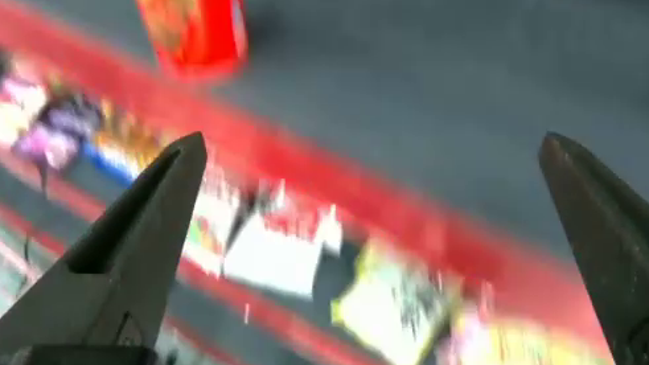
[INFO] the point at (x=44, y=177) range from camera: 75.1 cm.
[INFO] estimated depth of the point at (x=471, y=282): 25.0 cm.
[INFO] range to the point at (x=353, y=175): 25.5 cm.
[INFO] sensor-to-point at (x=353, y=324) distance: 61.2 cm.
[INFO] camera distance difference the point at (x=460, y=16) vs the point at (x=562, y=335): 11.1 cm.
